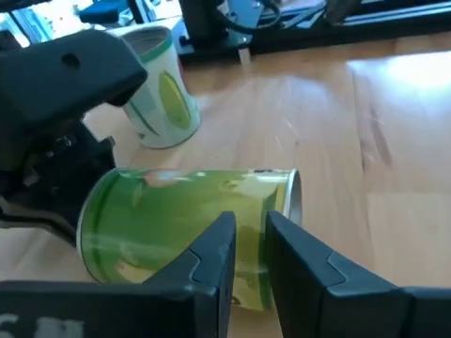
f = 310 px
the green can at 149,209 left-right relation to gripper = left
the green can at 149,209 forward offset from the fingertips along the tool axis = 0.8 inches
